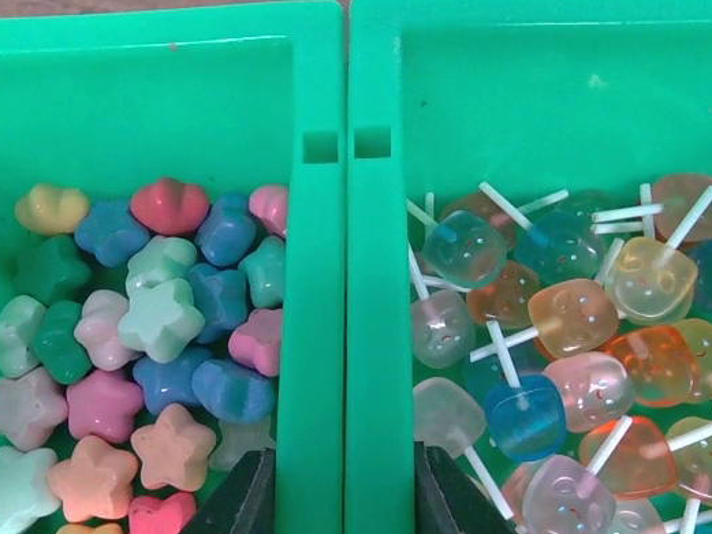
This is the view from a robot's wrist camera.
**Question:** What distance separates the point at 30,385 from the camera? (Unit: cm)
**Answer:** It's 14.7 cm away.

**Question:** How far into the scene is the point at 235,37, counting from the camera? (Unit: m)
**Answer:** About 0.108 m.

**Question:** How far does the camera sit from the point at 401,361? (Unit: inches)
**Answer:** It's 3.3 in away.

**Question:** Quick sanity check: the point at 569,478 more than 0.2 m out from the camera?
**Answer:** nope

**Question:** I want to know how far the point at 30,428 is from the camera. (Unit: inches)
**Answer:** Close to 5.7 in.

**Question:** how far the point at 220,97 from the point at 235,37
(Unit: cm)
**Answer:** I'd say 1.9 cm.

